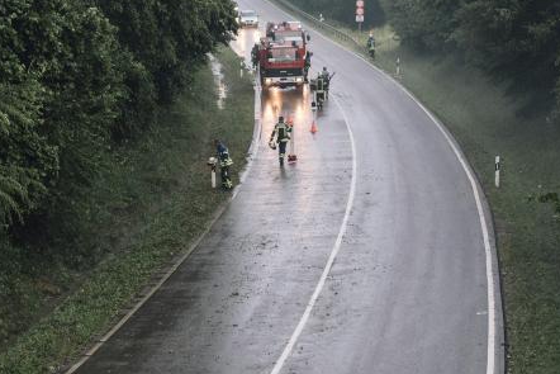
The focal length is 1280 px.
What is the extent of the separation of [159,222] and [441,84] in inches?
1322

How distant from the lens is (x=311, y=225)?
34.8 meters

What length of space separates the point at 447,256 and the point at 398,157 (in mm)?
14204

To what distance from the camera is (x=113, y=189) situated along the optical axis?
116ft

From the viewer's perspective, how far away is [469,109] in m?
57.5

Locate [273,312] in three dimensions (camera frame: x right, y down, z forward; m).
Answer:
(-0.15, 2.56, 26.34)

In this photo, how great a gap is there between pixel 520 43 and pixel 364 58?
2992 cm

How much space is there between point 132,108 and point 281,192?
527 cm

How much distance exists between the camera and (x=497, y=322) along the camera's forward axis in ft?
84.3

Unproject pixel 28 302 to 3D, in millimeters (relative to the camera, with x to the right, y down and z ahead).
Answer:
(-5346, 2459, 27014)

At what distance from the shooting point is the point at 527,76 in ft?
164

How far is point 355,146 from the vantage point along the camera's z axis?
47.5 m

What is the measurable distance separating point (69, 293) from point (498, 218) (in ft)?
42.3

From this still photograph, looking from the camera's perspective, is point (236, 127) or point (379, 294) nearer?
point (379, 294)

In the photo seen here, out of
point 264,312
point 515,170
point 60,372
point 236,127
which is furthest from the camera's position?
point 236,127

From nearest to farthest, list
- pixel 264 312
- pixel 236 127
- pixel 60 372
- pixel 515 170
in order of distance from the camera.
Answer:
pixel 60 372
pixel 264 312
pixel 515 170
pixel 236 127

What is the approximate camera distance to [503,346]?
24084mm

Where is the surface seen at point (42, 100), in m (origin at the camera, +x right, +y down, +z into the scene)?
(-5.08, -1.84, 27.06)

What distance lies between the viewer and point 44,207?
30.3 m

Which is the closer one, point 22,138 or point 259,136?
point 22,138

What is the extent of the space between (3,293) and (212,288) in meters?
4.57

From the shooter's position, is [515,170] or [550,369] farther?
[515,170]

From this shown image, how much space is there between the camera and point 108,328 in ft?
82.5
